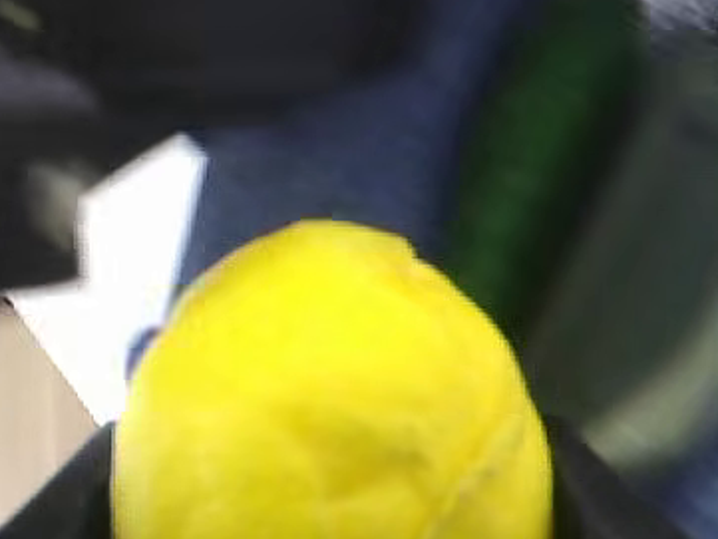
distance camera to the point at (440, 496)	3.6 inches
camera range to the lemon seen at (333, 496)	3.5 inches
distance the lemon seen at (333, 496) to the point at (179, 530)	0.6 inches
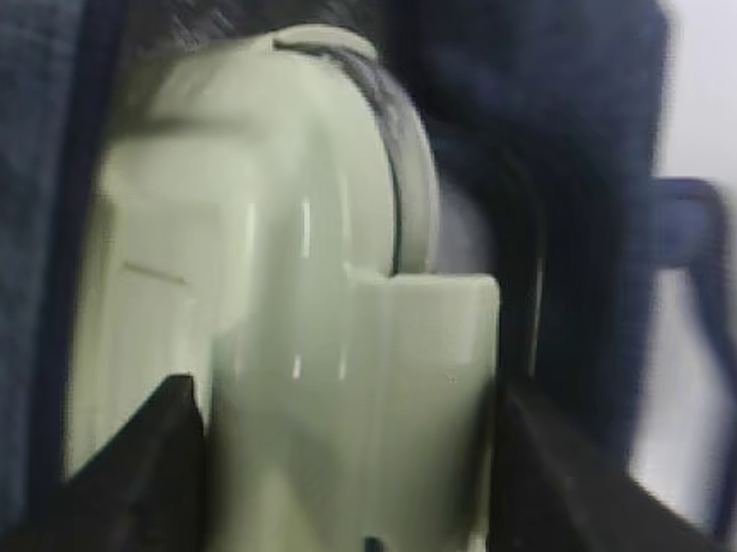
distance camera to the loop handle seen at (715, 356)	11.0 inches
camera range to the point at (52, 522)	3.2 inches
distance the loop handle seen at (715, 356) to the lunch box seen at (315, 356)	8.5 inches
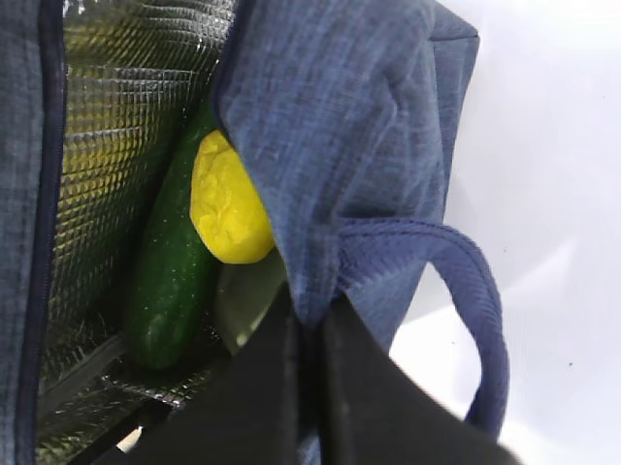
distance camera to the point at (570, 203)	9.1 inches
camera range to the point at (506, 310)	9.8 inches
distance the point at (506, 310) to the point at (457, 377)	1.9 inches
